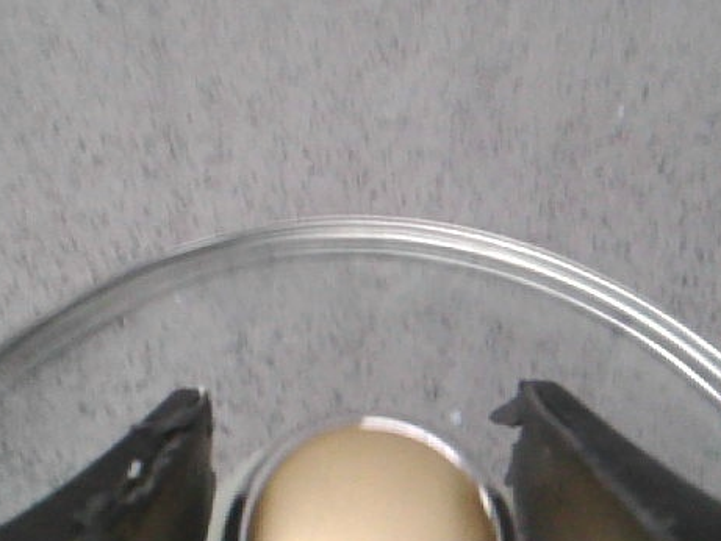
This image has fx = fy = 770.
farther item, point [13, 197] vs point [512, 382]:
point [13, 197]
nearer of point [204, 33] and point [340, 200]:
point [340, 200]
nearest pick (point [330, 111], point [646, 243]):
point [646, 243]
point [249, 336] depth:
234 mm
